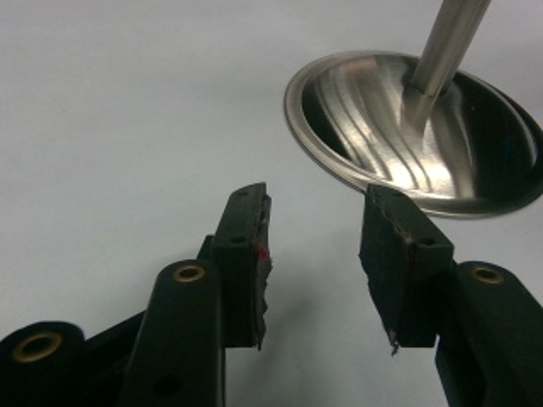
Depth reading at the spot at [77, 75]?
1. 20.9 cm
2. 9.5 cm
1
Measure the spot at [498, 68] to the spot at [19, 297], straight line.
1. 19.8 cm
2. 30.8 cm
2
how about the spot at [498, 68], is it farther than 50 cm from the camera
1. Yes
2. No
2
Tell me the distance from the camera to the spot at [392, 153].
1. 9.8 cm
2. 17.9 cm
2
Which would the camera see as farther away: the spot at [156, 94] or the spot at [240, 217]?
1. the spot at [156, 94]
2. the spot at [240, 217]
1
How far away from the viewer does the spot at [294, 221] sit?
1. 24.5 cm
2. 39.5 cm
3. 15.2 cm
3
Please estimate how far the spot at [156, 94] lies from the spot at [392, 153].
1. 7.5 cm
2. 13.0 cm
2
depth from camera for the spot at [19, 297]
1. 6.1 cm
2. 49.3 cm
3. 12.2 cm
4. 24.5 cm
3
